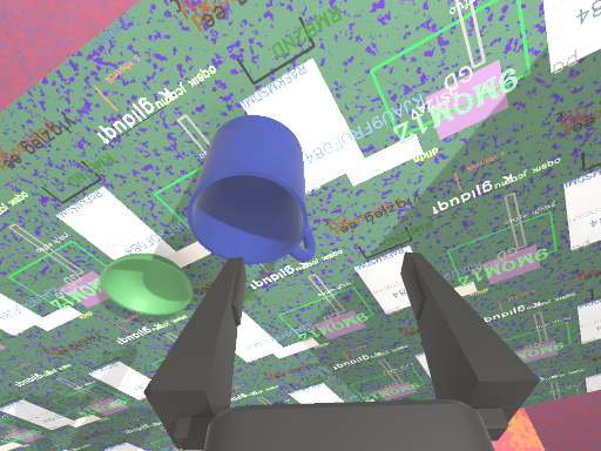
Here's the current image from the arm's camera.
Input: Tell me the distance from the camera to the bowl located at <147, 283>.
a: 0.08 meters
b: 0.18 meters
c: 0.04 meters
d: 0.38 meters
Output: d
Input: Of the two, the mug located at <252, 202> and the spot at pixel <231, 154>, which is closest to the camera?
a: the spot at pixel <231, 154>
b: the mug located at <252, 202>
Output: a
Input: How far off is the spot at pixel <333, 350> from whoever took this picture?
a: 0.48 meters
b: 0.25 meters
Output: a
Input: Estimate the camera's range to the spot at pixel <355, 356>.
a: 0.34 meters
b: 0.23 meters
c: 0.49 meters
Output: c
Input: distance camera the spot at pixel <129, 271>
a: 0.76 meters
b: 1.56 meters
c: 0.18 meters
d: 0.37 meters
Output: d
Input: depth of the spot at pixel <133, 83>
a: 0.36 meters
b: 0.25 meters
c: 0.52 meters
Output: b
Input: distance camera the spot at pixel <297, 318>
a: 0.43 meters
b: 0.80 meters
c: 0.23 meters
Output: a
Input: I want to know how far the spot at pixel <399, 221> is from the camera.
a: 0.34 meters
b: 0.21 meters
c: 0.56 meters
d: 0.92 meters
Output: a
